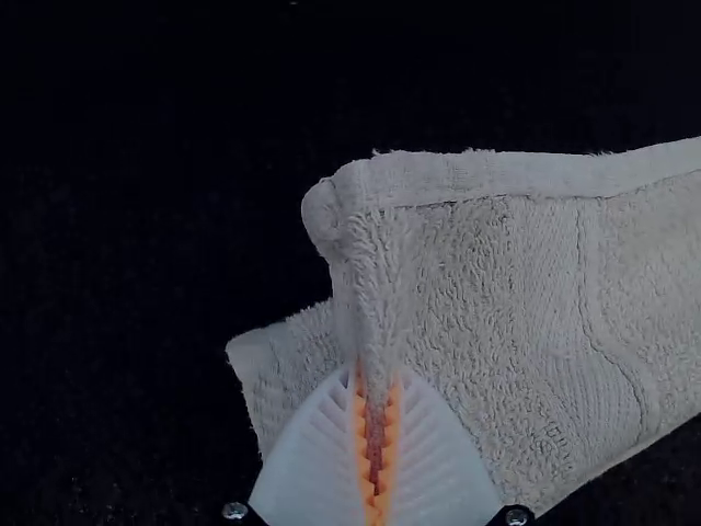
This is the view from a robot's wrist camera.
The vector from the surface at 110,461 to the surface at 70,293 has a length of 6.0 centimeters.
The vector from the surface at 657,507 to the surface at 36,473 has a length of 22.6 centimeters.
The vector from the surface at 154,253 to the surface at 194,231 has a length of 1.6 centimeters.
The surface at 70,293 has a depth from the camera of 18.4 centimeters.
